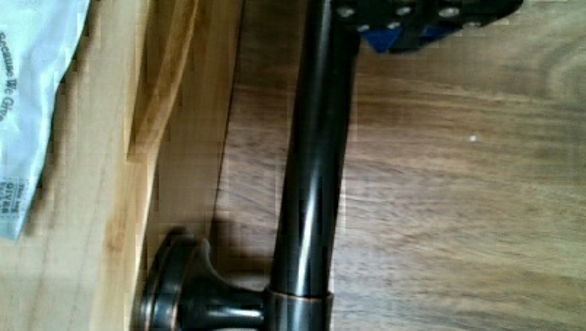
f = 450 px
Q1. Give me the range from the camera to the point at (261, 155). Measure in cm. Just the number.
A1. 23.4

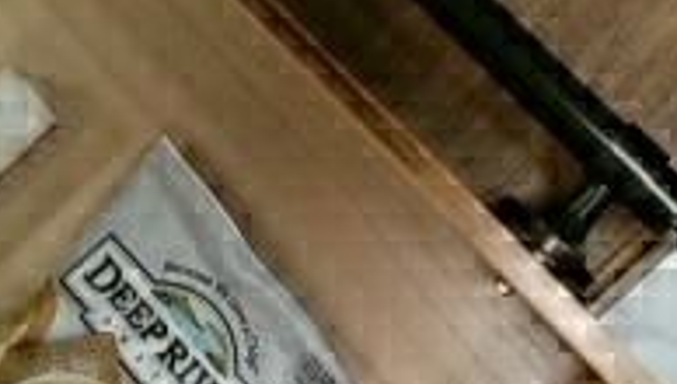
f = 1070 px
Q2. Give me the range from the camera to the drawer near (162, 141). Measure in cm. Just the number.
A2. 43.8

